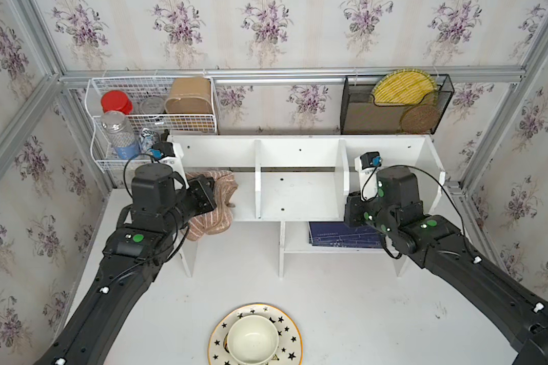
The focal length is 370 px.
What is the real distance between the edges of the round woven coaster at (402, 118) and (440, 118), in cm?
10.0
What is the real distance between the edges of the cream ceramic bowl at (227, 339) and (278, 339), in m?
0.119
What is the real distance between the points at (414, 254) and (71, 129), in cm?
96.2
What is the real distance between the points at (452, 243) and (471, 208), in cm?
76.8
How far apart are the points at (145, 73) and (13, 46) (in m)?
0.280
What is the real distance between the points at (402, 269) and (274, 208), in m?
0.401
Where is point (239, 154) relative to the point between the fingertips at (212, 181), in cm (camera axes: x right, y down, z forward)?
4.7, -7.2, 9.6
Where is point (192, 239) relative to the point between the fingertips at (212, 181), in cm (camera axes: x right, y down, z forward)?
-4.5, 12.0, 1.6
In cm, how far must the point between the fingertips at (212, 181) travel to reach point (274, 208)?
15.4
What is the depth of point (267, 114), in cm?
109.3
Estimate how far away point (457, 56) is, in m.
0.961
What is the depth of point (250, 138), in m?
0.826
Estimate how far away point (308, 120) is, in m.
1.104
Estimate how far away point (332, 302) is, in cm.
96.7
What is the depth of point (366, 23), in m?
0.904
